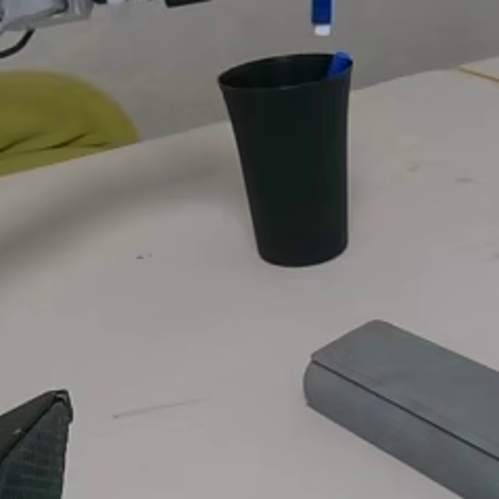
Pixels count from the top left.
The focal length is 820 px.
(1) Hey, could you tell me where the black cup sits relative to the gripper camera? Give me x, y, z in centimeters, with the axes defined as x right, y down, z forward.
Solution: (2.6, -14.8, 47.2)
